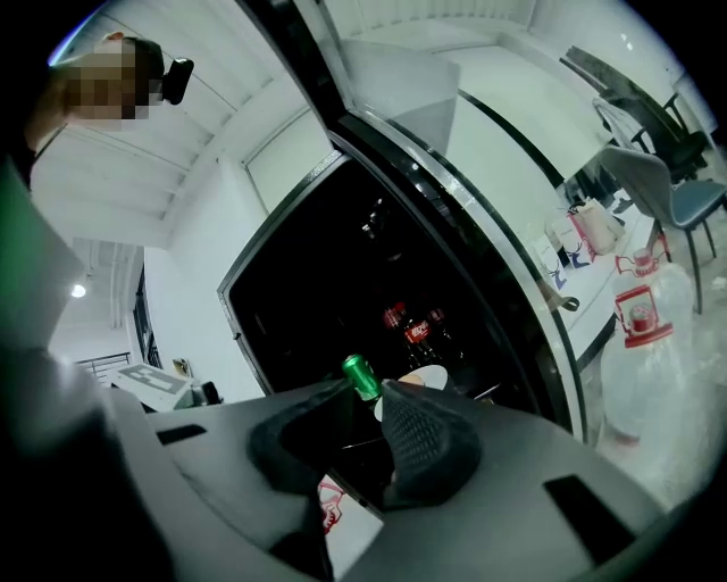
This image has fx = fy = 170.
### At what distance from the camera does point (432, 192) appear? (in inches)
Somewhere near 4.8 in.

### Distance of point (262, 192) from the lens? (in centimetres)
It's roughly 107.3 cm from the lens.

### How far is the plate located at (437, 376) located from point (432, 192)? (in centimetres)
approx 28.6 cm

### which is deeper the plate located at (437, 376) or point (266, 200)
My answer is point (266, 200).

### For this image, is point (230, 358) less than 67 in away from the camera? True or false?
true

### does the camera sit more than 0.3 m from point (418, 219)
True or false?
false

